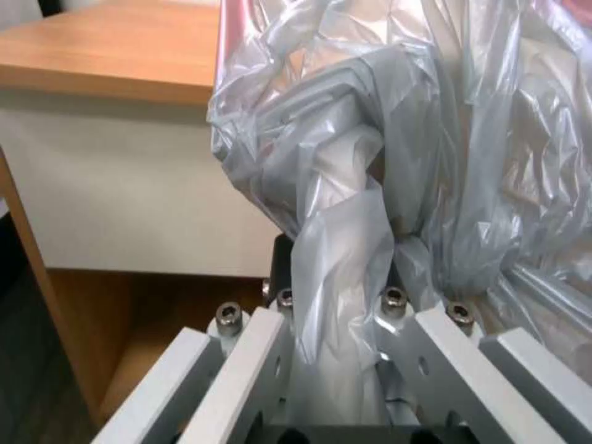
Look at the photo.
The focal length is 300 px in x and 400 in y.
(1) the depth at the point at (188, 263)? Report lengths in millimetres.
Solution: 292 mm
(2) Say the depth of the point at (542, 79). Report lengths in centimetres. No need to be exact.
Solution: 12 cm
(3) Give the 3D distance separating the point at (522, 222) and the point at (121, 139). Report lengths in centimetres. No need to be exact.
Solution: 26 cm
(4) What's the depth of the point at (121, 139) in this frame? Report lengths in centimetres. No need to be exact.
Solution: 23 cm
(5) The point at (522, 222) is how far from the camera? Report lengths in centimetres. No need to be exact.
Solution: 14 cm
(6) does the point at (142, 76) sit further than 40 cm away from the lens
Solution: no
